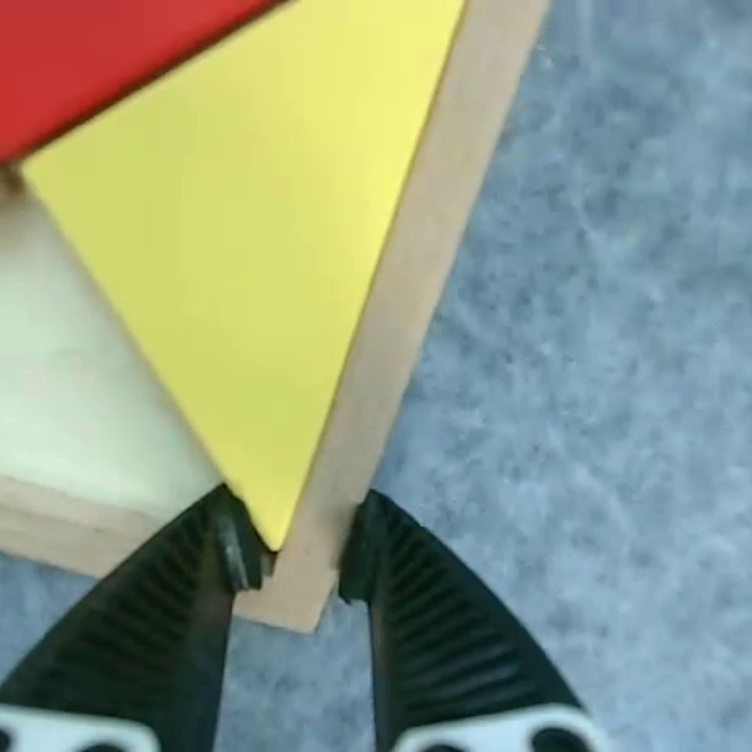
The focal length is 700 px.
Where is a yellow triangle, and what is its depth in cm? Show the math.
Location: (223, 202)
Opposite edges: (27, 161), (371, 275)
Size in the image = sqrt((371 - 27)^2 + (275 - 161)^2) = 362 px
Real size ≈ 5.0 cm
Distance from the camera = focal length * real size / size in the image = 700 * 5.0 / 362 = 9.7 cm
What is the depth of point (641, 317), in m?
0.109
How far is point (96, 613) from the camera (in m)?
0.090
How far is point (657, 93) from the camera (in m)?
0.098
